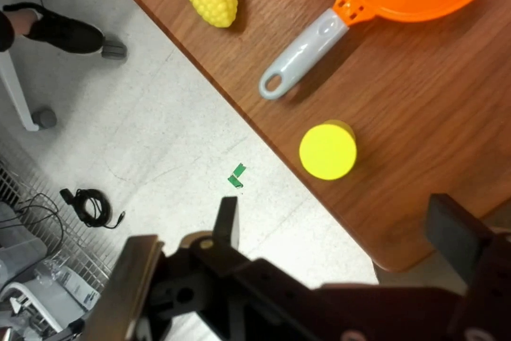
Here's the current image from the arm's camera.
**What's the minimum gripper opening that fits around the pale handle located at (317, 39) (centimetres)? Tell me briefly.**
The pale handle located at (317, 39) is roughly 1.8 centimetres across.

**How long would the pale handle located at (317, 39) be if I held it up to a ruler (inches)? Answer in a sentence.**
From one end to the other, the pale handle located at (317, 39) is roughly 2.5 inches.

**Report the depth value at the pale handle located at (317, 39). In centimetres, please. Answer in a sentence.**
From where the picture was taken, the pale handle located at (317, 39) is about 20.2 centimetres away.

